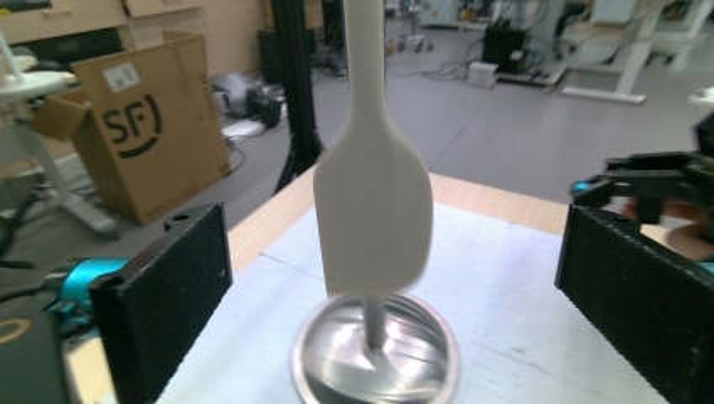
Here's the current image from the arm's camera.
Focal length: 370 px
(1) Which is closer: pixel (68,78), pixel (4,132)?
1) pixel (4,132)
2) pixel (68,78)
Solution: 2) pixel (68,78)
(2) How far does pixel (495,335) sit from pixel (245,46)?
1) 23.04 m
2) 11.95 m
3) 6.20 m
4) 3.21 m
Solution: 4) 3.21 m
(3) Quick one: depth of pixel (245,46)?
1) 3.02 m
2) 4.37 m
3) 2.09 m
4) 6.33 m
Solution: 1) 3.02 m
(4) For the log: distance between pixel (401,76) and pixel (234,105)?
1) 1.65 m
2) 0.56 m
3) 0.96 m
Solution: 1) 1.65 m
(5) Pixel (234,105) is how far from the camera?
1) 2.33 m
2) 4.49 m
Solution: 1) 2.33 m
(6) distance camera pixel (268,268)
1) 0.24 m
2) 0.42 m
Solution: 2) 0.42 m
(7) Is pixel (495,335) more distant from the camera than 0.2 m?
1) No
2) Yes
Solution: 2) Yes
